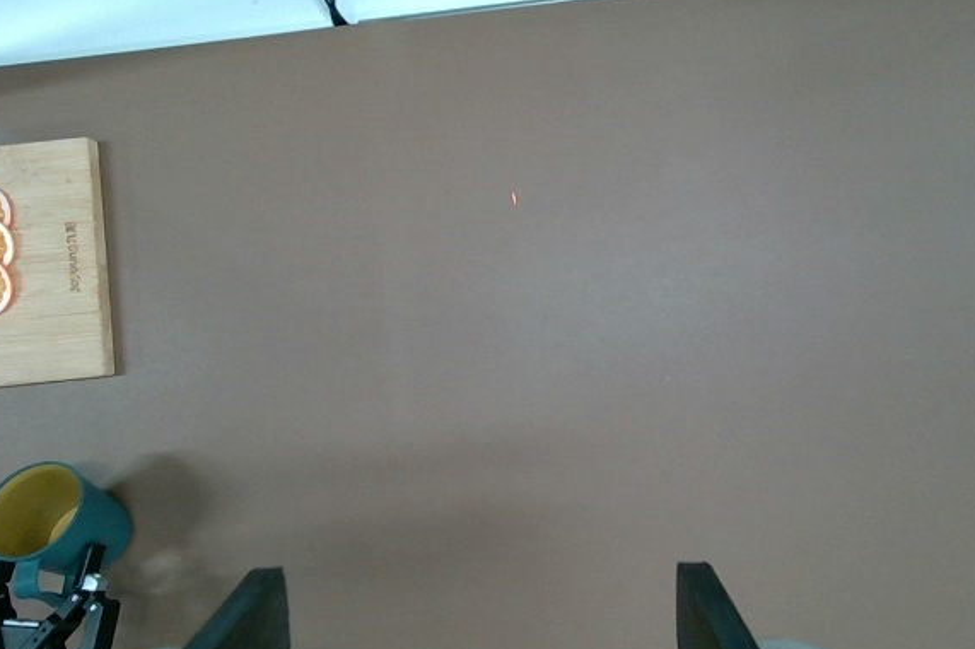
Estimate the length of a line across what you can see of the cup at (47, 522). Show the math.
Actual size ~ 9.7 cm
Opposite edges: (10, 475), (79, 562)
Size in the image = sqrt((79 - 10)**2 + (562 - 475)**2) = 111 px
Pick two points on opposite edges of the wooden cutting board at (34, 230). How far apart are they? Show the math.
Actual size ~ 23.7 cm
Opposite edges: (28, 144), (46, 382)
Size in the image = sqrt((46 - 28)**2 + (382 - 144)**2) = 239 px
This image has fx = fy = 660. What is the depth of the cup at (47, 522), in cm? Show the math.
Distance from the camera = focal length * actual size / size in the image = 660 * 9.7 / 111 = 57.7 cm
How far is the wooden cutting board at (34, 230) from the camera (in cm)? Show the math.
Distance from the camera = focal length * actual size / size in the image = 660 * 23.7 / 239 = 65.4 cm
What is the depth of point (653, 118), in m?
0.643
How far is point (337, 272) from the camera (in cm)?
64.7
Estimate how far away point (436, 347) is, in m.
0.642
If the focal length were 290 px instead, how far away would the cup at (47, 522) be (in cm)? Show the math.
Distance from the camera = focal length * actual size / size in the image = 290 * 9.7 / 111 = 25.3 cm
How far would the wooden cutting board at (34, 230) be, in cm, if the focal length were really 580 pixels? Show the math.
Distance from the camera = focal length * actual size / size in the image = 580 * 23.7 / 239 = 57.5 cm
